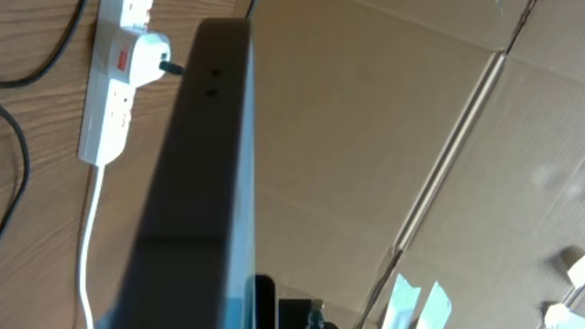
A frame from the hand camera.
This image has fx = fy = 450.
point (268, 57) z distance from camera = 80.5 cm.
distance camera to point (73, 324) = 60.8 cm.
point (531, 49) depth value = 73.5 cm.
